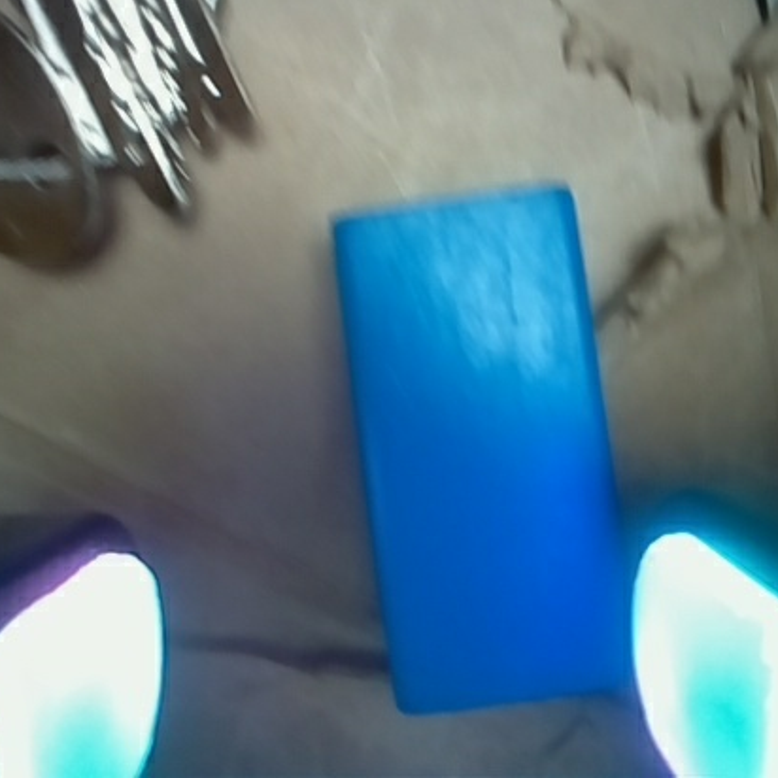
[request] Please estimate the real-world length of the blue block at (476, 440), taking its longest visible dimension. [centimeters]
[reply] About 6.0 cm, I think.
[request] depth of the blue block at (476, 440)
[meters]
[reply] Maybe 0.073 m.
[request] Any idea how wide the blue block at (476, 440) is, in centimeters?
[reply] It's about 3.0 cm across.
